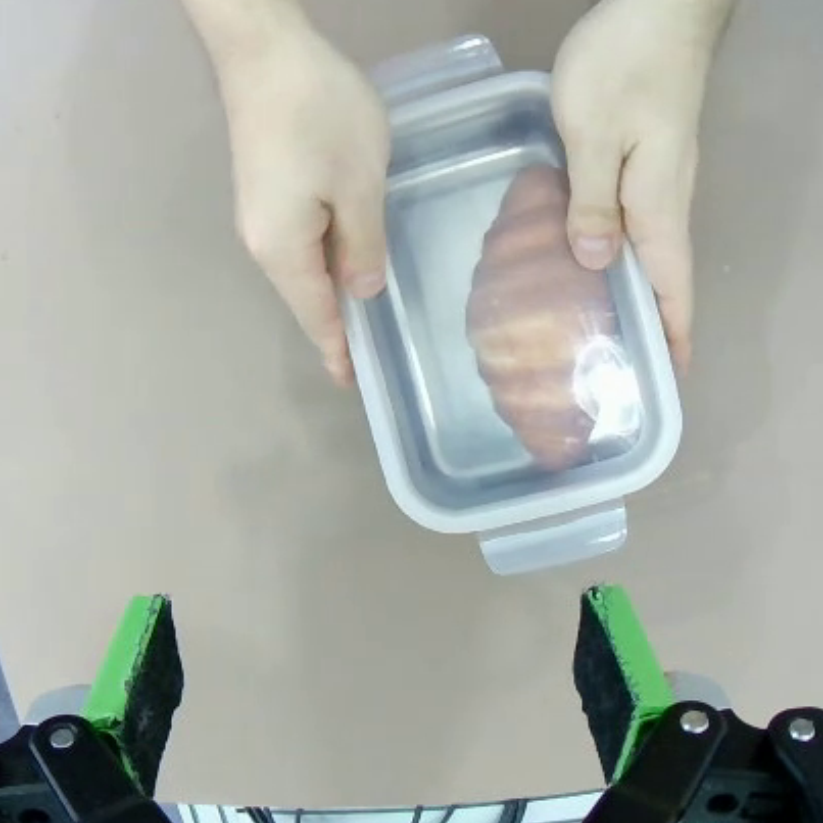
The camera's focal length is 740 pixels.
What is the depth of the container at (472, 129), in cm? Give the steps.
True span: about 13.2 cm
Opposite edges: (350, 343), (638, 268)
Apparent span = sqrt((638 - 350)^2 + (343 - 268)^2) = 298 px
Distance = focal length * true span / apparent span = 740 * 13.2 / 298 = 32.8 cm
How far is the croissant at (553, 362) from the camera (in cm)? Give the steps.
True span: about 12.8 cm
Opposite edges: (503, 198), (583, 456)
Apparent span = sqrt((583 - 503)^2 + (456 - 198)^2) = 270 px
Distance = focal length * true span / apparent span = 740 * 12.8 / 270 = 35.1 cm
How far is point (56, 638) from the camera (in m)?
0.452
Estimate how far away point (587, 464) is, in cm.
33.8
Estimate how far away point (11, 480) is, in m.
0.450
